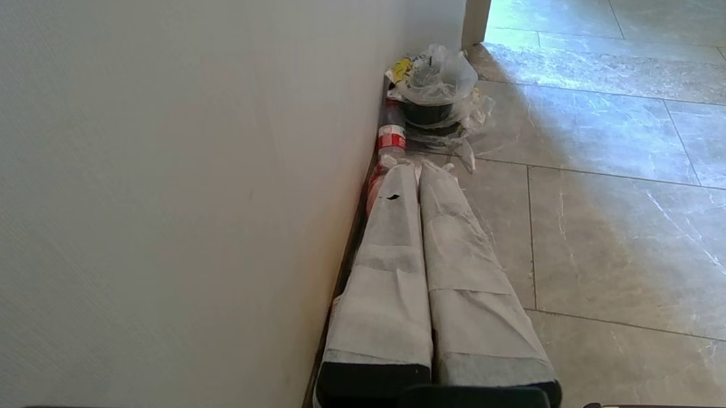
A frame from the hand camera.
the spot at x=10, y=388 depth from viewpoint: 183 millimeters
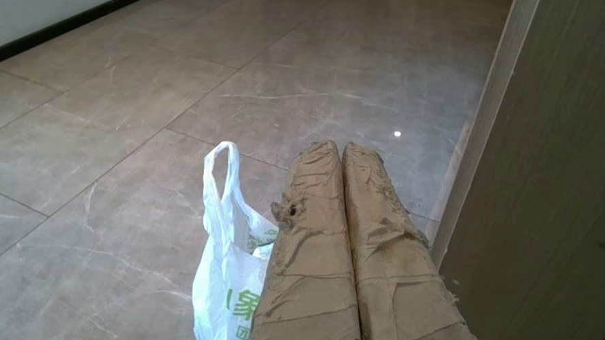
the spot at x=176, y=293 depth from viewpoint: 868 millimeters
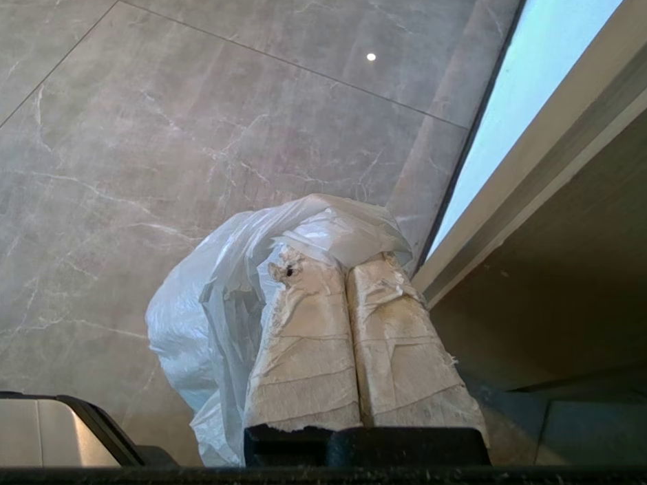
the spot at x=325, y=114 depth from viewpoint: 886 millimeters
